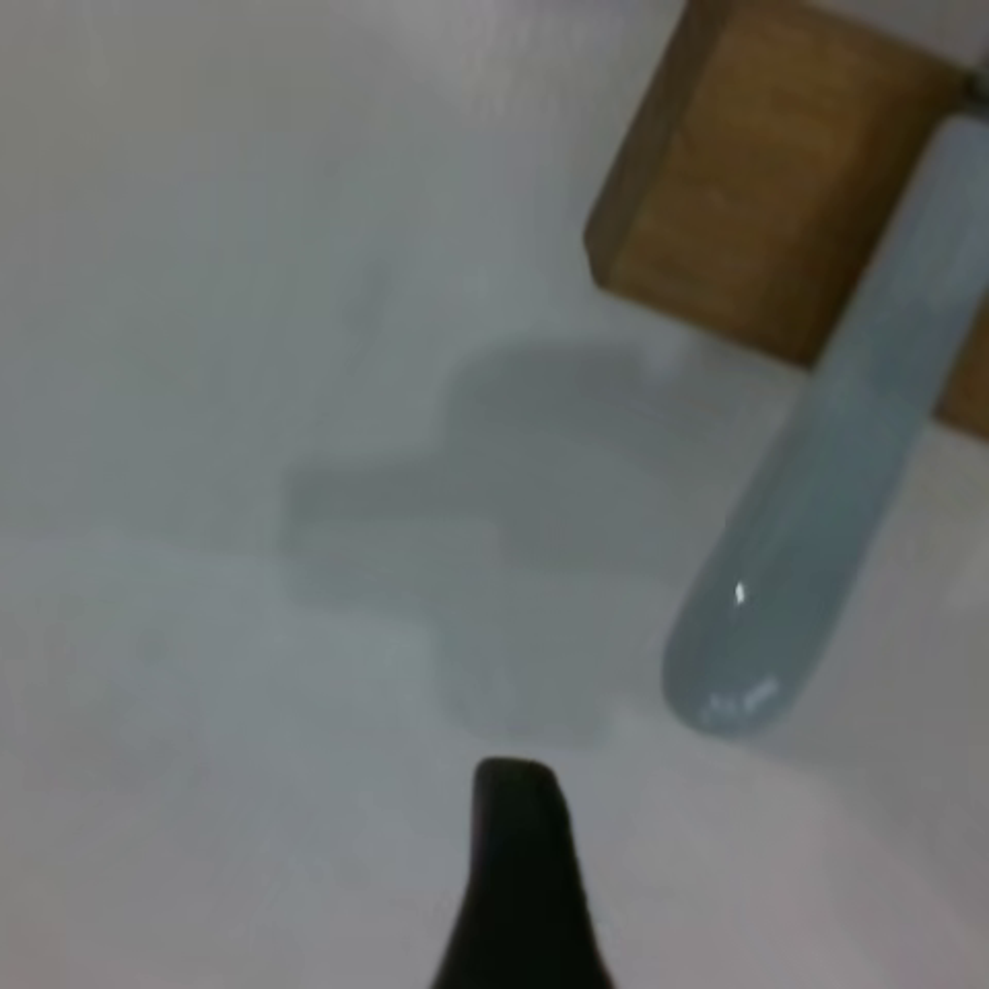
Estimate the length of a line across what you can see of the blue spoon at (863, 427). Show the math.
Physical size ≈ 1.2 cm
Edges: (802, 395), (911, 452)
Apparent size = √((911 - 802)² + (452 - 395)²) = 123 px
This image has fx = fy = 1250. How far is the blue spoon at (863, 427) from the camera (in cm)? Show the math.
Depth = focal length · physical size / apparent size = 1250 · 1.2 / 123 = 12.2 cm
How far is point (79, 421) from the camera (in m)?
0.183
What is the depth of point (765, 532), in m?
0.131
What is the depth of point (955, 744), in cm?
18.2
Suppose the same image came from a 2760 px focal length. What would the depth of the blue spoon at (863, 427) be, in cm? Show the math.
Depth = focal length · physical size / apparent size = 2760 · 1.2 / 123 = 26.9 cm
